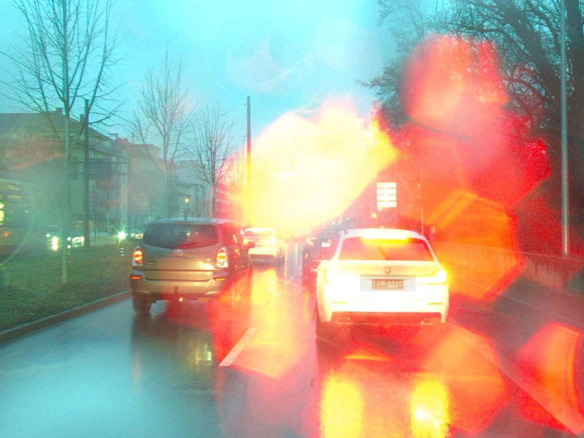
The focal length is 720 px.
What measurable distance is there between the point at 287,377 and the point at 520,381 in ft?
9.84

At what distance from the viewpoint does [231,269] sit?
1183cm

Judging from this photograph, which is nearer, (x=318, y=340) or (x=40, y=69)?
(x=318, y=340)

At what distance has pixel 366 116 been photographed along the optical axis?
66.6m

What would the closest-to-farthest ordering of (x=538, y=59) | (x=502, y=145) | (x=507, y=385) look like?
(x=507, y=385) → (x=538, y=59) → (x=502, y=145)

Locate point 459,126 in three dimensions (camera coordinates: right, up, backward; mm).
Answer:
(9115, 4817, -38989)

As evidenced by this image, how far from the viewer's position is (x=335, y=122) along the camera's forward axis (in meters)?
67.1

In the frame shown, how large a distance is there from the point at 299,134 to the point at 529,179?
46.5 metres

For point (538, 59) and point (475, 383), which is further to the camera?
point (538, 59)

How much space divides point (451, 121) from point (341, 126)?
100ft

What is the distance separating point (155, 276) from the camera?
1179 cm

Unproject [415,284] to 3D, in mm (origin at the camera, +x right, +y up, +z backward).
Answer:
(1586, -802, -9183)

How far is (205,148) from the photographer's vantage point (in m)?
35.8

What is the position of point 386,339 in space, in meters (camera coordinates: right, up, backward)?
(1.19, -1.45, -9.07)

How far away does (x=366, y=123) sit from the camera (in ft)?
219

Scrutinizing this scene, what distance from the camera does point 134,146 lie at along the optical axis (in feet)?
84.3

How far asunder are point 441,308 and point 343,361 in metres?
1.41

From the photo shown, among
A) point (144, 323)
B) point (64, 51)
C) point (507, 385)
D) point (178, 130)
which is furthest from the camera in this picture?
point (178, 130)

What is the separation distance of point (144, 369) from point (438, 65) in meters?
18.8

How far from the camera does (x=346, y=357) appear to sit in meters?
9.06

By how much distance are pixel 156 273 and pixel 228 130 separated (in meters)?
24.6

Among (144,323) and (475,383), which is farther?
(144,323)

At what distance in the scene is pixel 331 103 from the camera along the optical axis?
6679 centimetres
